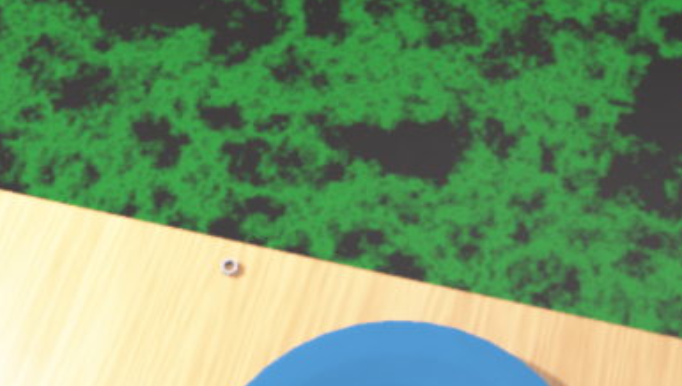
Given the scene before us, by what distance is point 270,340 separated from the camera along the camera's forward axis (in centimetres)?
83.8

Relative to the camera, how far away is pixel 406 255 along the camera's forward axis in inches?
69.57

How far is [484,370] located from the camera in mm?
801

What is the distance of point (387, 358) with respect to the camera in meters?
0.812

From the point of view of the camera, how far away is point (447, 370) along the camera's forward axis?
80.6 cm

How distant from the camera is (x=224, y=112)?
1897mm
